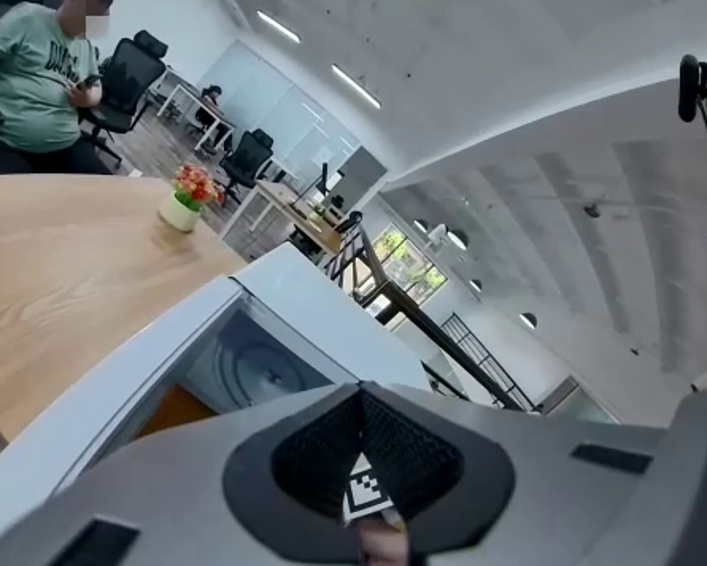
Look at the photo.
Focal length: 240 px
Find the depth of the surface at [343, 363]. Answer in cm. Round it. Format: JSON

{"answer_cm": 32}

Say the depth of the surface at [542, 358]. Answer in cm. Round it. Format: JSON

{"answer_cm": 501}

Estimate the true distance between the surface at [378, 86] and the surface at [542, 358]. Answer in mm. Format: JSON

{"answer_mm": 7197}

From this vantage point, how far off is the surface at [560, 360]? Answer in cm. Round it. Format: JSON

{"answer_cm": 480}

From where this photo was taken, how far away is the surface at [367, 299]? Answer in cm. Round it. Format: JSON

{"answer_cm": 130}

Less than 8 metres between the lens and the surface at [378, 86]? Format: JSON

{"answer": true}

